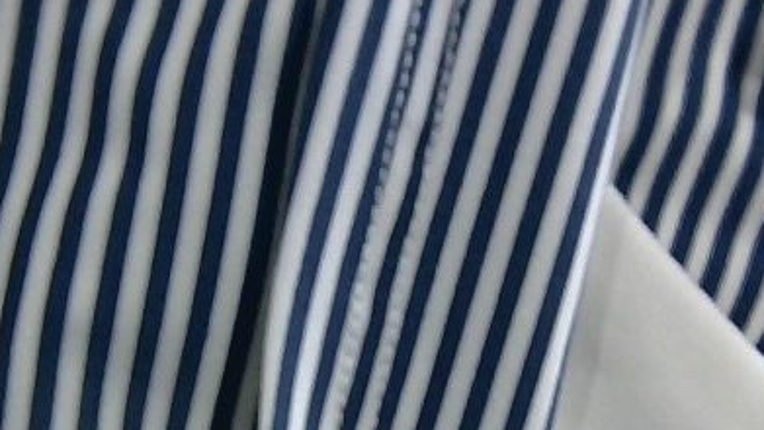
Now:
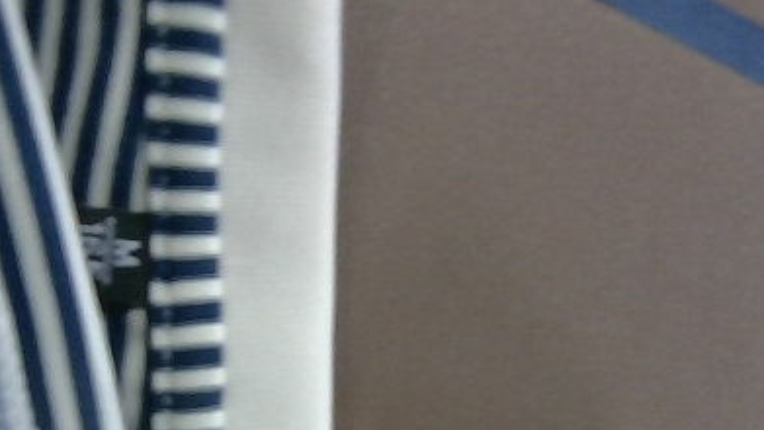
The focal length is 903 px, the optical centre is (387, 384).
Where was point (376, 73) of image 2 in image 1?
out of view
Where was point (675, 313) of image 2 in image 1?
out of view
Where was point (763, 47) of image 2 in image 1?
out of view
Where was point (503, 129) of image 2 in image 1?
out of view
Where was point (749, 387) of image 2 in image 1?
out of view
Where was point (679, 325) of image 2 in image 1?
out of view
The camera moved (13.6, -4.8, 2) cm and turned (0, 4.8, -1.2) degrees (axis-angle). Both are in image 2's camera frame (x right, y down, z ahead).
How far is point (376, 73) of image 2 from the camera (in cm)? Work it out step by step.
Same point in image 1: out of view, so can't triangulate
Estimated depth ≈ 15.4 cm
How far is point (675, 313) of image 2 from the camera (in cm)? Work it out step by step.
Same point in image 1: out of view, so can't triangulate
Estimated depth ≈ 18.1 cm
